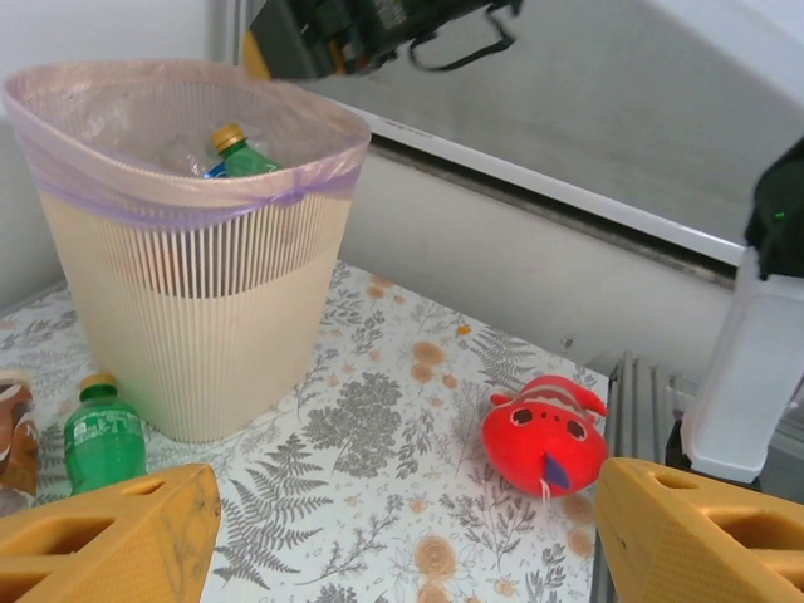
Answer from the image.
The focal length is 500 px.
Real-world size check: the bin @ (189, 302) or the red rounded toy, which is smaller?
(a) the bin (b) the red rounded toy
-> b
The green bottle is the goal: which vertical direction on screen gets the bin @ (189, 302) there?
(a) up (b) down
-> b
To get the red rounded toy over to the bin @ (189, 302), would it have to go right or left in the image?
(a) right (b) left
-> b
Locate the green bottle first; is the red rounded toy on its left or right side in the image?
(a) left (b) right
-> b
